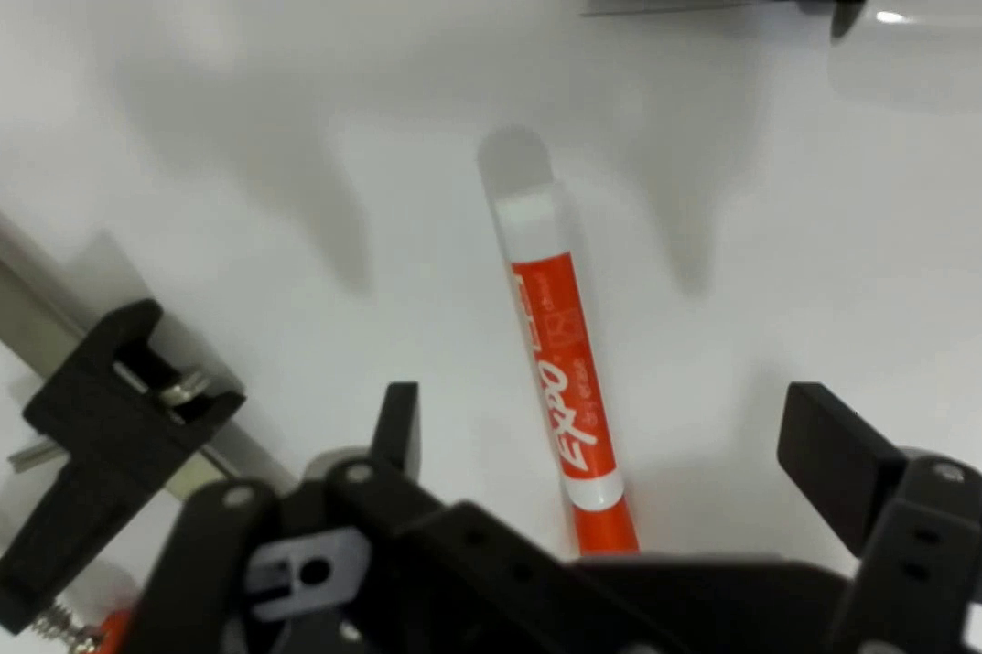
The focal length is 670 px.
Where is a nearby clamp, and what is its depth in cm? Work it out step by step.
Pixel: (124, 417)
Edges: (22, 412), (132, 519)
Apparent span = √((132 - 22)² + (519 - 412)²) = 153 px
Physical span ≈ 4.0 cm
Depth = focal length · physical span / apparent span = 670 · 4.0 / 153 = 17.5 cm
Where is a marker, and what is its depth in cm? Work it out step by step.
Pixel: (566, 358)
Edges: (537, 379), (594, 367)
Apparent span = √((594 - 537)² + (379 - 367)²) = 58 px
Physical span ≈ 1.6 cm
Depth = focal length · physical span / apparent span = 670 · 1.6 / 58 = 18.5 cm
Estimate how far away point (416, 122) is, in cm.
17.4
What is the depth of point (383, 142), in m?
0.17
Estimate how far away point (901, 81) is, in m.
0.17
